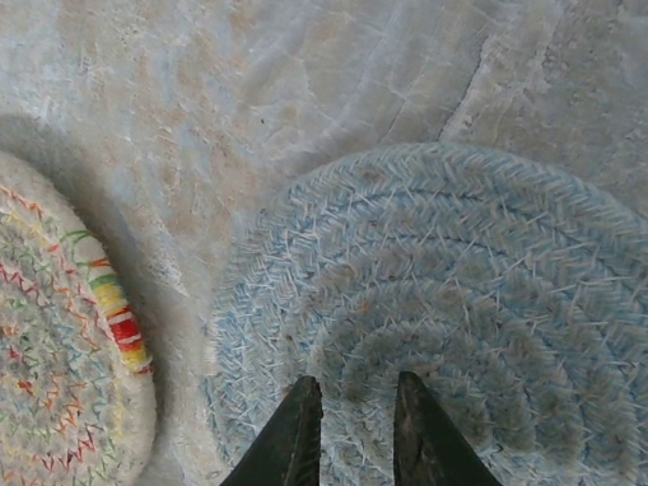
**Question:** If I'm looking through this camera, how far away is the spot at (281, 395) (cm)? Just the number.
**Answer:** 10.9

**Question:** How far from the spot at (321, 102) is the blue coaster at (484, 295) (cm)? Just the number.
**Answer:** 4.7

**Question:** checking depth order, the spot at (210, 239) or the spot at (264, 435) nearer the camera?
**Answer:** spot at (264, 435)

**Question:** Does the gap between the lens and the blue coaster at (484, 295) exceed 10 centimeters? (Y/N)
**Answer:** N

**Question:** What distance is the spot at (294, 318) from the camera at (cm)? Just the number.
**Answer:** 10.3

**Question:** What is the depth value of the spot at (541, 275) (cm)? Just the number.
**Answer:** 8.1

**Question:** What distance is the spot at (245, 23) from the camera at (cm)? Just the number.
**Answer:** 9.7

